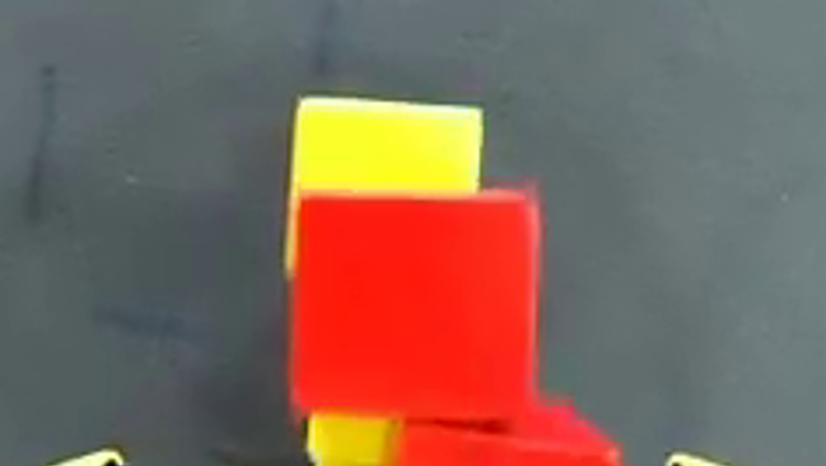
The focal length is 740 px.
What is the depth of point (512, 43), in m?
0.21
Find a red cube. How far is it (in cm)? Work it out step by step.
Location: (414, 285)
Endpoints: (292, 304), (537, 304)
Span in the image = 537 - 292 = 245 px
Physical span ~ 3.1 cm
Depth = focal length * physical span / span in the image = 740 * 3.1 / 245 = 9.4 cm
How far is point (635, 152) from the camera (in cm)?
21.4
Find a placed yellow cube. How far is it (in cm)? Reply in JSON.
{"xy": [351, 145], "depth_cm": 12.7}
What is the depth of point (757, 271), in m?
0.21
